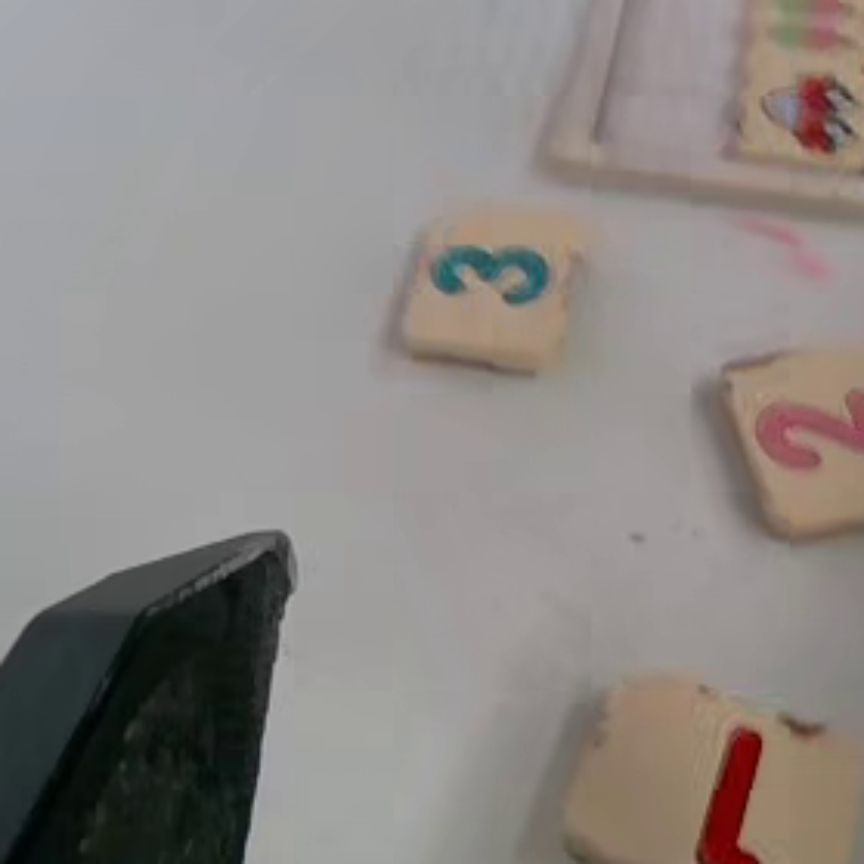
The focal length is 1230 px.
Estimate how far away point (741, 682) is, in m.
0.172
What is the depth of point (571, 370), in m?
0.209
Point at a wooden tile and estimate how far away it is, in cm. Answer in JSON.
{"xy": [720, 800], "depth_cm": 15.6}
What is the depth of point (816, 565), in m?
0.186
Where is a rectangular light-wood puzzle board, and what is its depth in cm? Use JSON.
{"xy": [862, 10], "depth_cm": 28.2}
